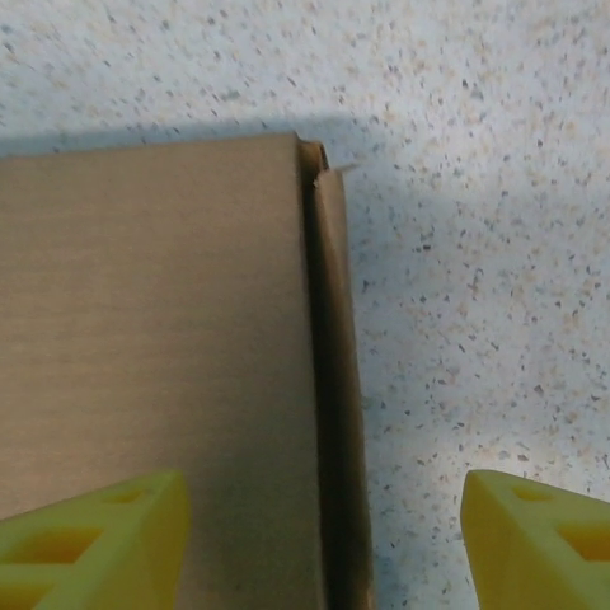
* **shift to point the gripper at the box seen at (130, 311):** Left 49 mm, then up 16 mm.
* **forward distance from the gripper tips along the approach axis to the box:** 45 mm.
